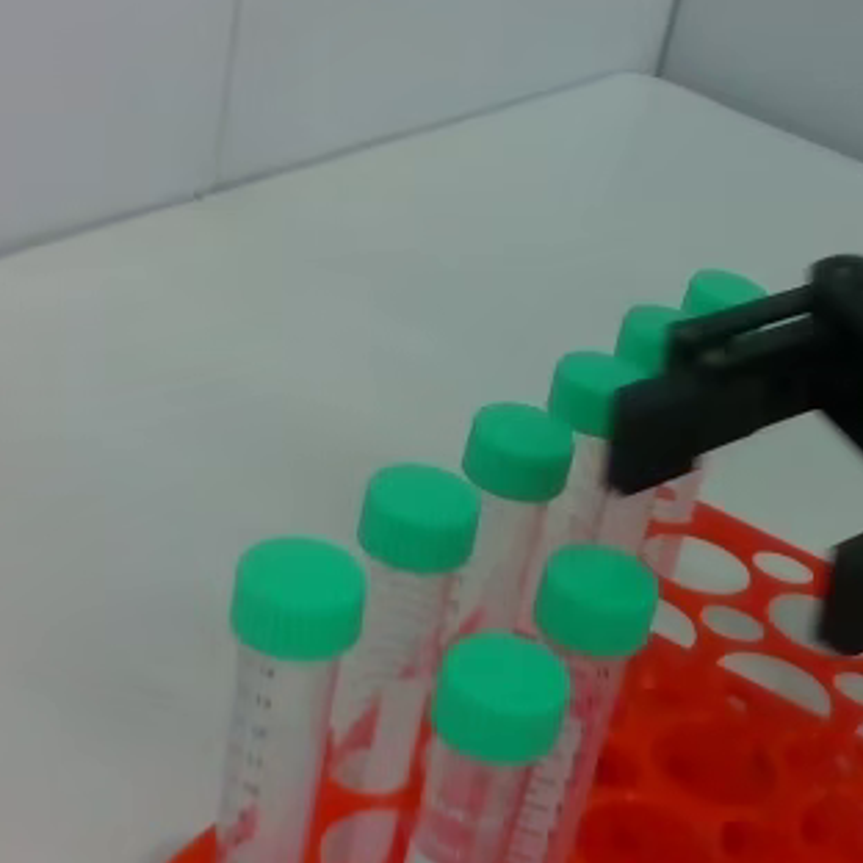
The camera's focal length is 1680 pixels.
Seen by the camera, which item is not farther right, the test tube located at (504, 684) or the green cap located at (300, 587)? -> The green cap
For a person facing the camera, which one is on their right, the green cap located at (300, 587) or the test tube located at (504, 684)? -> The green cap
